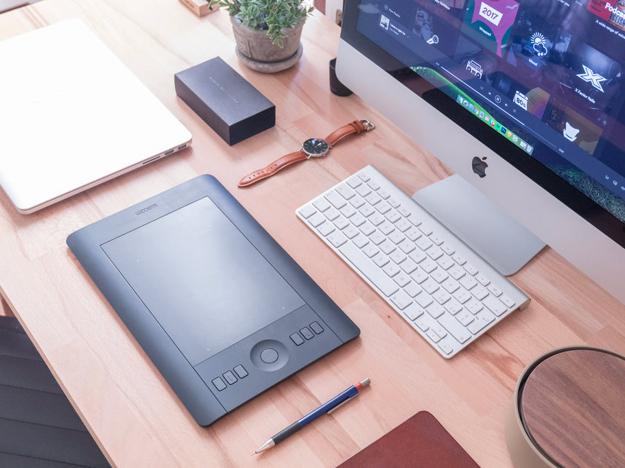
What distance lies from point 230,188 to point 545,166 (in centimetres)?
46

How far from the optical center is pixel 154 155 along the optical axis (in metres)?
1.01

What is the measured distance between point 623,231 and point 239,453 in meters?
0.50

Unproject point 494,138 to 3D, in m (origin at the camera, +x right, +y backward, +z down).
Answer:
(0.23, -0.84, -0.12)

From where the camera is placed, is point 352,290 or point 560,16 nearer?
point 560,16

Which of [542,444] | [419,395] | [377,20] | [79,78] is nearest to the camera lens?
[542,444]

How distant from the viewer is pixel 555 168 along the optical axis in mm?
783

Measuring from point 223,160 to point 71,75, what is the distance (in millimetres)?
315

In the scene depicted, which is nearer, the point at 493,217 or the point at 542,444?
the point at 542,444

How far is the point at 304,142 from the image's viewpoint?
3.50 ft

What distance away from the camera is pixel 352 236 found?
3.07 ft

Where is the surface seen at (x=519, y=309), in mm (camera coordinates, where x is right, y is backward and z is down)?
(274, -867, 100)

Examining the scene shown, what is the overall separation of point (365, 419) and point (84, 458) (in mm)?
476

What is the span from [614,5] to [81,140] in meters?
0.75

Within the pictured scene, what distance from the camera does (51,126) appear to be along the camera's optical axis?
1.03 meters

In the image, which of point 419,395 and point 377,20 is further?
point 377,20

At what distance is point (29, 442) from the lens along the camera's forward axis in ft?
3.26

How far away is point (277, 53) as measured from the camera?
3.83 feet

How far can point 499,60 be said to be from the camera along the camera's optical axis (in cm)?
79

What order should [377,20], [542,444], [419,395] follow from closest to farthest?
[542,444] → [419,395] → [377,20]

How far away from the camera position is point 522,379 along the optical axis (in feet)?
2.34

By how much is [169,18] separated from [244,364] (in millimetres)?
800

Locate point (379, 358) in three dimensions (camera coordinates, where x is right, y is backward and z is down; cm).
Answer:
(8, -82, 15)
